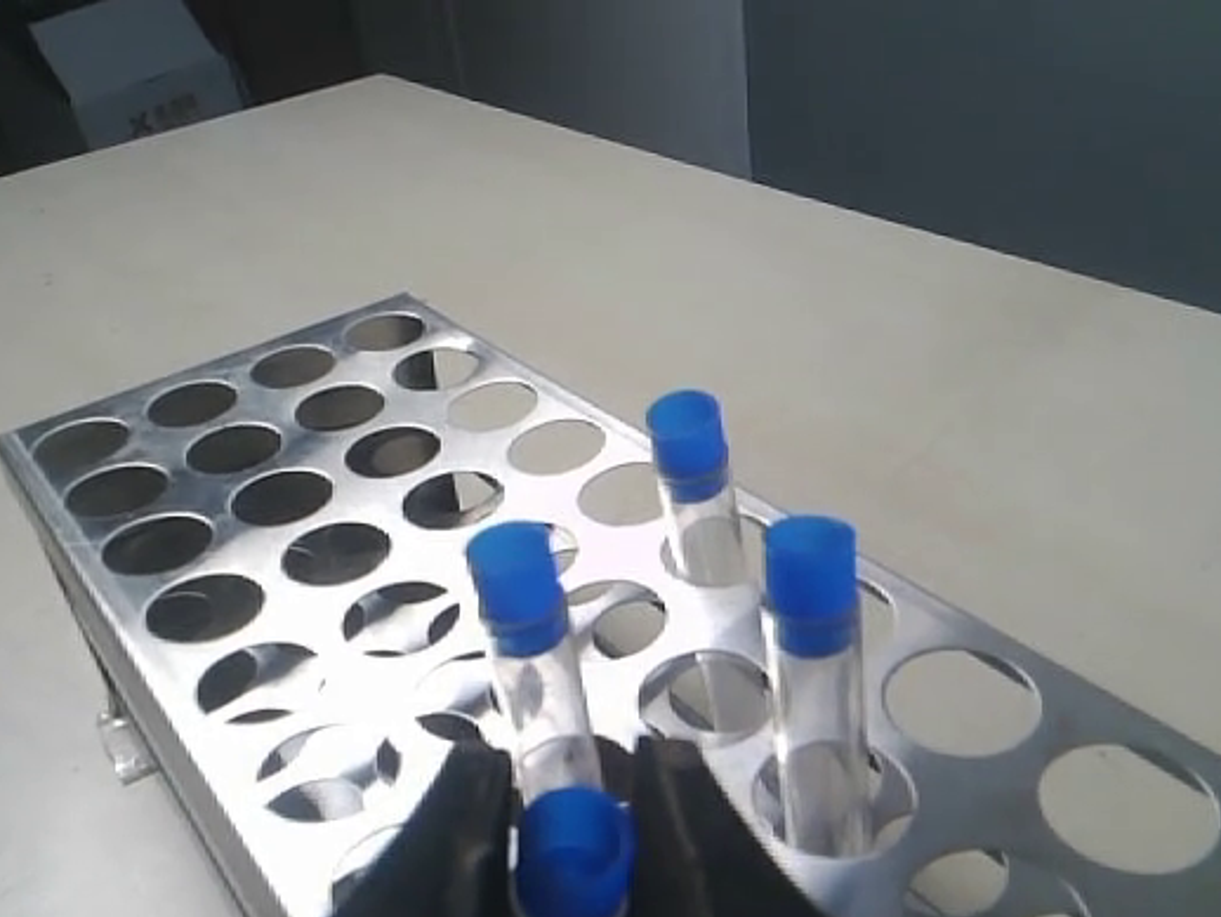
(1) If you measured straight from the white box at (140, 69) to the blue-capped tube at (809, 552) with a ruler, what would you get?
Solution: 154 centimeters
(2) I'd like to know the width of the blue-capped tube at (809, 552).
Solution: 1 centimeter
(3) How much distance separates the camera from the blue-capped tube at (809, 552)?
Solution: 14 centimeters
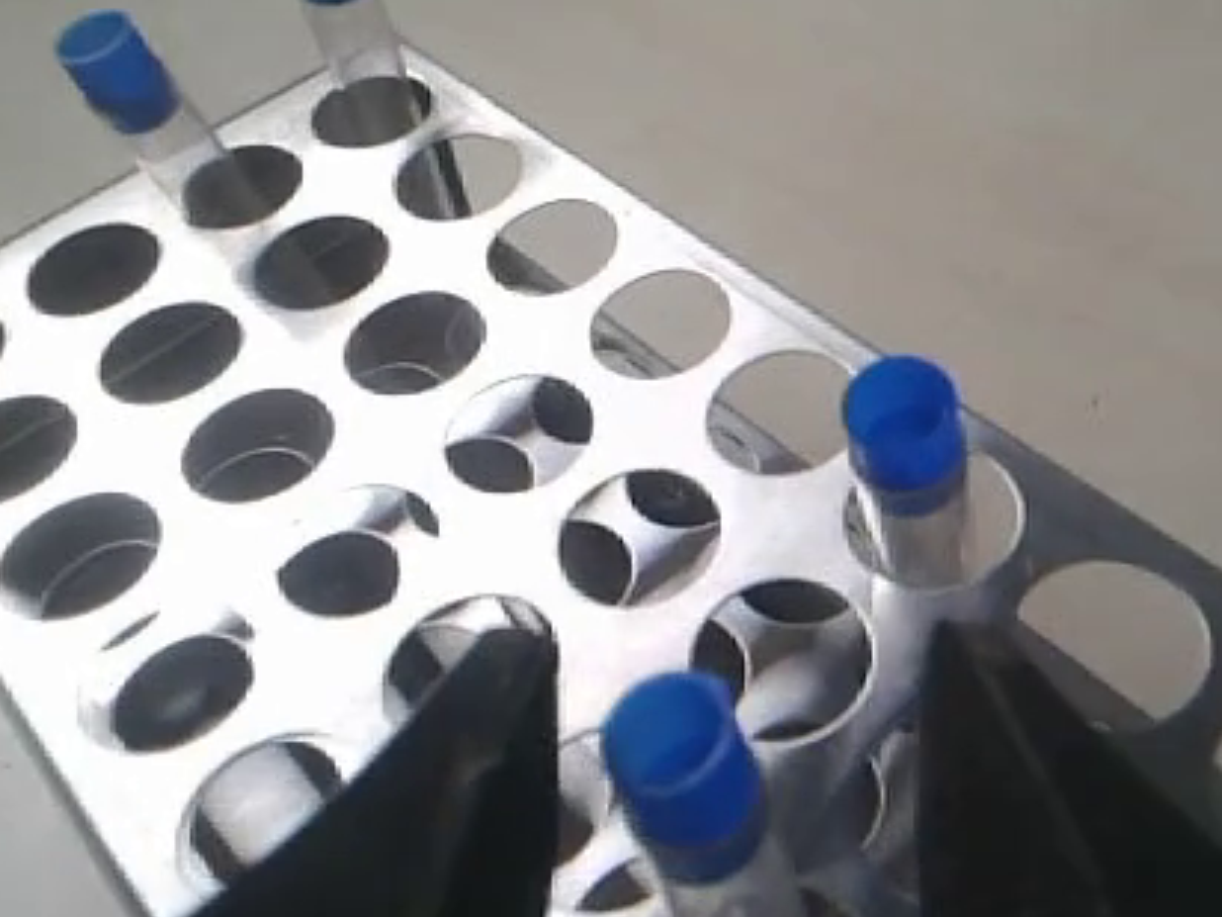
(4) How much distance separates the camera from the blue-capped tube at (903, 413)?
Solution: 15 centimeters
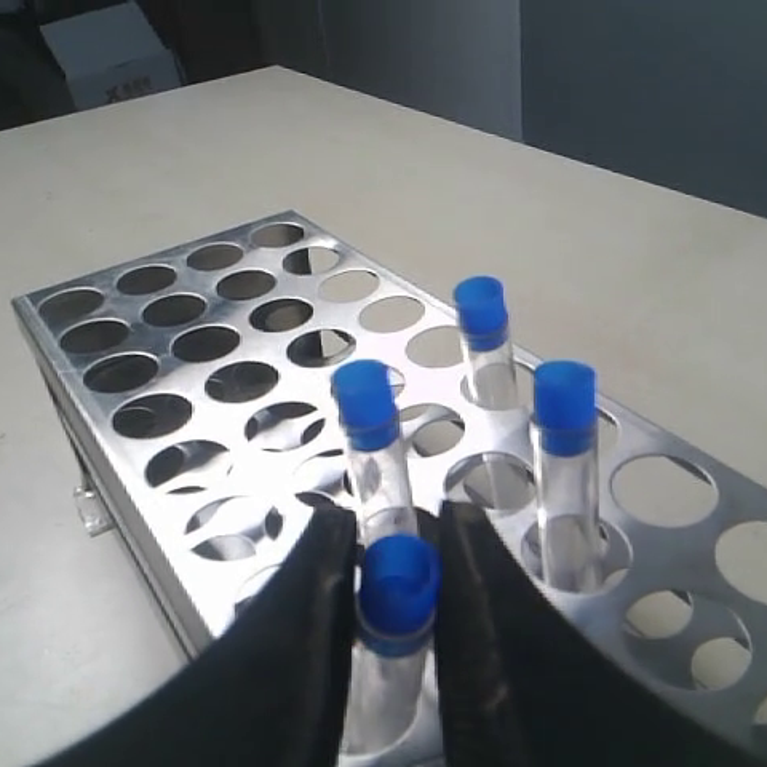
(5) How much distance separates the camera from the white box at (111, 55)?
Solution: 147 centimeters
